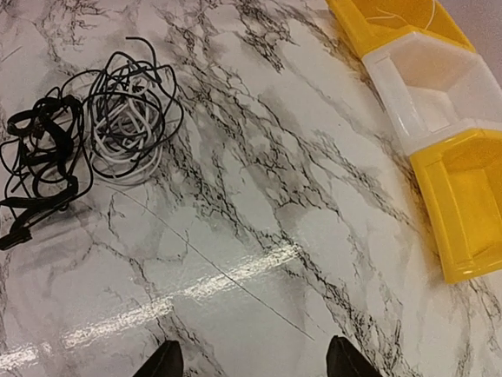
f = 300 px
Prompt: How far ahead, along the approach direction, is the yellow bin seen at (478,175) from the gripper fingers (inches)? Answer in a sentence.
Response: The gripper's remaining advance to be level with the yellow bin seen at (478,175) is 8.7 inches.

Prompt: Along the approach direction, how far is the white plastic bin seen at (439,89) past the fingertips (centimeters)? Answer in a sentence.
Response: Along where the gripper points, the separation between its tips and the white plastic bin seen at (439,89) is 30.8 centimeters.

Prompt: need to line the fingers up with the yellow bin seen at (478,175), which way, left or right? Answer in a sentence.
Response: Relative to the gripper, the yellow bin seen at (478,175) is on the right.

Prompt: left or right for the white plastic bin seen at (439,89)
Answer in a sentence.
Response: The white plastic bin seen at (439,89) lies to the gripper's right.

